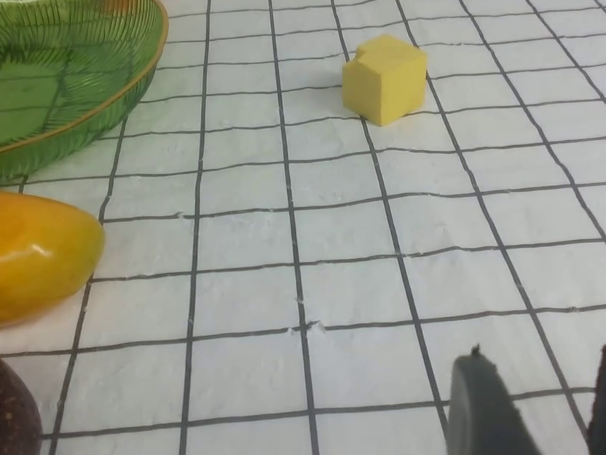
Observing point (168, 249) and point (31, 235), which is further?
point (168, 249)

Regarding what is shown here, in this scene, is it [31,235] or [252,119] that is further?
[252,119]

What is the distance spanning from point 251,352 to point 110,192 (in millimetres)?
142

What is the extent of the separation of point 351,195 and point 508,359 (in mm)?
119

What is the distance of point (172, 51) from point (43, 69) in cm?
9.0

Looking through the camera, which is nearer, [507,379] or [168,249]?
[507,379]

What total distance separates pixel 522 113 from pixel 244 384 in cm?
23.0

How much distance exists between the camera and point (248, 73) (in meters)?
0.445

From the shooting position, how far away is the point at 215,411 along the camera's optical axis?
247 millimetres

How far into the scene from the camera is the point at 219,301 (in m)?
0.289

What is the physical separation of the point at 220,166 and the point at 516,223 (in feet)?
0.520

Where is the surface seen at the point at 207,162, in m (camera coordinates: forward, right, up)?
(0.371, -0.053, 0.037)

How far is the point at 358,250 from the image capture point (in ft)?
1.005

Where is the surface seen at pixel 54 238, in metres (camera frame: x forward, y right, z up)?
(0.274, -0.104, -0.004)

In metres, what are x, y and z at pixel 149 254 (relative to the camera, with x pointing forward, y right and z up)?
(0.317, -0.074, -0.013)

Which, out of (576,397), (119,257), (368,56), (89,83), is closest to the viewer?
(576,397)

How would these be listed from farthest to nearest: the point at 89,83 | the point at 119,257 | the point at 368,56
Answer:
the point at 89,83 → the point at 368,56 → the point at 119,257

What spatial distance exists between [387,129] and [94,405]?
0.219 m

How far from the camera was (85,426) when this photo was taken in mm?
246

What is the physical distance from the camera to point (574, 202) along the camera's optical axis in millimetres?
319

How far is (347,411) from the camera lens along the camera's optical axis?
242 millimetres

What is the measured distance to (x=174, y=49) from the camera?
0.480m

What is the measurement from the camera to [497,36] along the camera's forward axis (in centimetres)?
45.0
